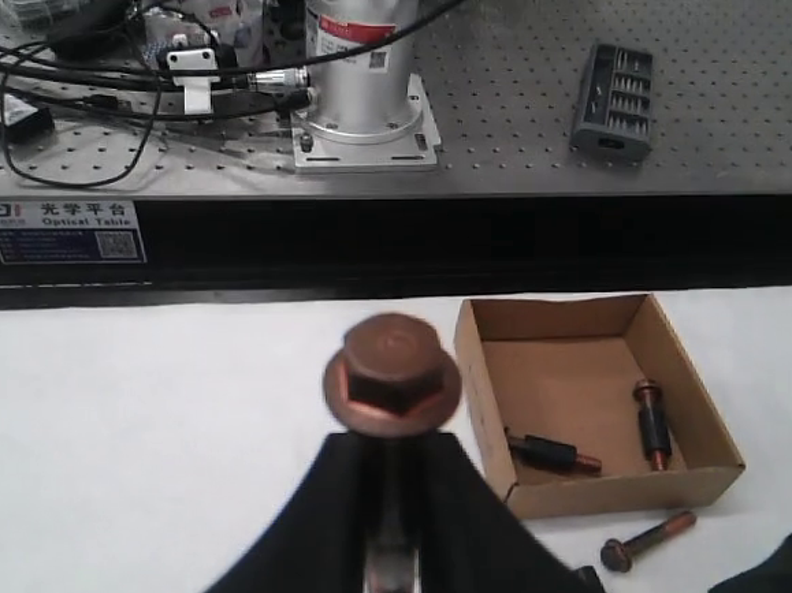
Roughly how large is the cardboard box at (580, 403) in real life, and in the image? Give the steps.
Physical size: about 15.7 cm
Endpoints: (470, 411), (707, 394)
Size in pixels = sqrt((707 - 470)^2 + (411 - 394)^2) = 238 px
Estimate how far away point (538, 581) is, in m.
0.072
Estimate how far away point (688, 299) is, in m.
0.588
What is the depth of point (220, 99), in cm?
59.7
